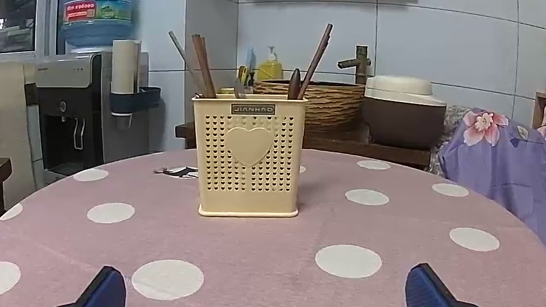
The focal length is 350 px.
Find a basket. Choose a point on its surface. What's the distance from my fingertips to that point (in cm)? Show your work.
Where the fingertips would meet: at (268, 265), depth: about 12.9 cm
Basket: at (250, 141), depth: about 43.1 cm
Ahead = object depth - fingertip depth = 43.1 - 12.9 = 30.2 cm
Right of the fingertips: about -2.0 cm
Down from the fingertips: about -7.0 cm
Distance = sqrt(ahead^2 + right^2 + down^2) = sqrt(30.2^2 + (-2.0)^2 + (-7.0)^2) = 31.1 cm
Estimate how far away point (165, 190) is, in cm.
54.7
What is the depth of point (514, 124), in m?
0.773
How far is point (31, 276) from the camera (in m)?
0.288
